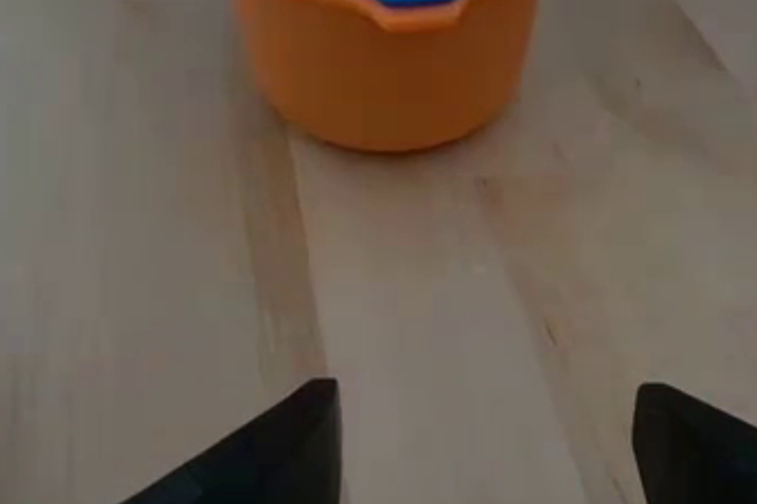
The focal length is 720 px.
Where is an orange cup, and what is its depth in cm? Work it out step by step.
Pixel: (385, 78)
Opposite edges: (243, 38), (533, 20)
Size in the image = sqrt((533 - 243)**2 + (38 - 20)**2) = 291 px
Physical size ~ 7.2 cm
Distance from the camera = focal length * physical size / size in the image = 720 * 7.2 / 291 = 17.8 cm
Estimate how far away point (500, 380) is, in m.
0.15
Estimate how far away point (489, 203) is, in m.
0.19
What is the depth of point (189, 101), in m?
0.21
